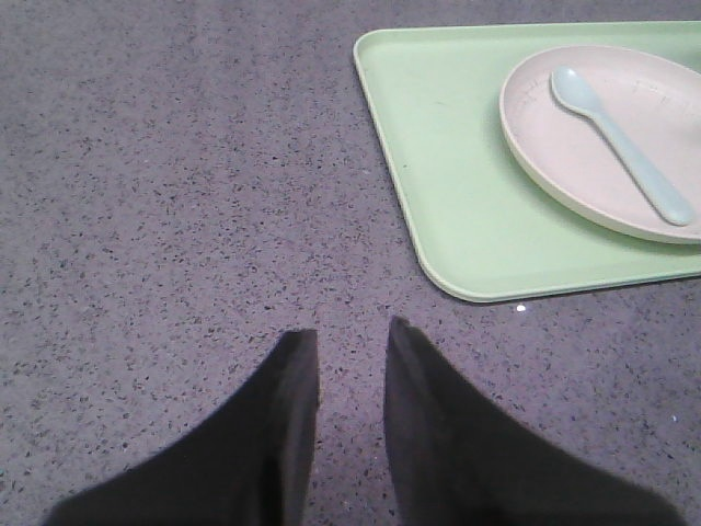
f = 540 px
The distance between the camera and the surface at (362, 330) comes out to 29 centimetres.
The surface at (183, 240) lies at roughly 32 centimetres from the camera.
Looking through the camera, the surface at (311, 306) is about 30 centimetres away.
Comparing the surface at (528, 190) with the surface at (337, 418), the object at greater depth is the surface at (528, 190).
Checking the surface at (678, 262) against the surface at (491, 380), the one with less depth is the surface at (491, 380).
